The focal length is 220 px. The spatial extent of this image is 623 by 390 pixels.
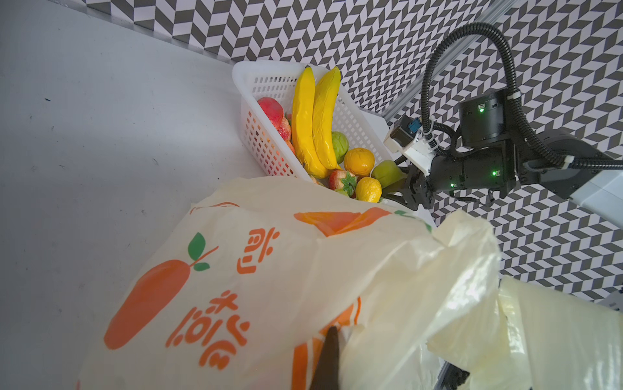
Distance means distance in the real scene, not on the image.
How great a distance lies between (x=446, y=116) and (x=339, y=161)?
1.673 feet

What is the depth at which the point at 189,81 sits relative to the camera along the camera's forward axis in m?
0.366

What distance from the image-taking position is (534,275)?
66.5 cm

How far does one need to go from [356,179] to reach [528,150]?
0.270 meters

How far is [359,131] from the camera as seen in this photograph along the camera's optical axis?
1.612 feet

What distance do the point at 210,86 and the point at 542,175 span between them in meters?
0.526

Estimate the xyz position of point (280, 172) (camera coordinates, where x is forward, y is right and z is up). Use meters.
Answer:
(0.349, -0.087, 0.061)

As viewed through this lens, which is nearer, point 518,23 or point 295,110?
point 295,110

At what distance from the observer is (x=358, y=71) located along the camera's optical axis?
63.3cm

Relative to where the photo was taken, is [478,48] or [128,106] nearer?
[128,106]

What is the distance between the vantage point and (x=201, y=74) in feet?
1.272

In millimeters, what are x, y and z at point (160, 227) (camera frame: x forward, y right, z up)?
(259, -208, -16)

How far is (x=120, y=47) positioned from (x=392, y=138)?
0.419 metres

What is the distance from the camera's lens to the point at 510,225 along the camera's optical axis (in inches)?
26.94

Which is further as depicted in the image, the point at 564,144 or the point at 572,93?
the point at 572,93

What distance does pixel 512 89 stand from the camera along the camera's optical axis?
0.850ft

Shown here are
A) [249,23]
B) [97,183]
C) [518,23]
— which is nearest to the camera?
[97,183]

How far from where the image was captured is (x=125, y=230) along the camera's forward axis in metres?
0.237

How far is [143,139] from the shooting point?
0.286 m

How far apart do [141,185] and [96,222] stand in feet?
0.187

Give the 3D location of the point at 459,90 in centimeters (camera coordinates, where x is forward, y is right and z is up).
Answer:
(71.8, 40.9, 38.0)

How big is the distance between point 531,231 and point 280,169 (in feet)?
2.453

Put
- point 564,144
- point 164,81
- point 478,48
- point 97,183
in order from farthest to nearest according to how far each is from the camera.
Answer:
point 478,48, point 164,81, point 564,144, point 97,183
